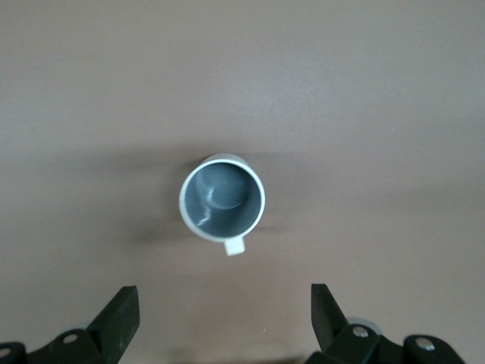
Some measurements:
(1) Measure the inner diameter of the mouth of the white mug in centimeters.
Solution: 7.9
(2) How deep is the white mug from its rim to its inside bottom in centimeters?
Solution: 9.1
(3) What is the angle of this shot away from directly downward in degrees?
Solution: 11
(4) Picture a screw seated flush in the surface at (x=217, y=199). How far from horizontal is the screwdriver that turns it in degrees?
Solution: 87
